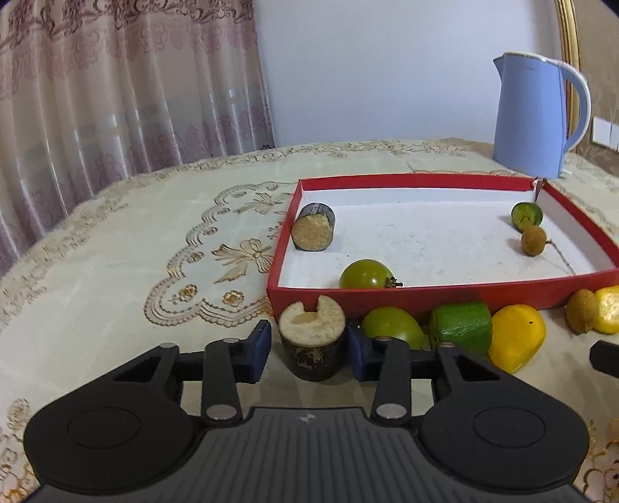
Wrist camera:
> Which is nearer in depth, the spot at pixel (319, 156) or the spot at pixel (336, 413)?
the spot at pixel (336, 413)
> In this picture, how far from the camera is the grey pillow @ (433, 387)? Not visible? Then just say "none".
none
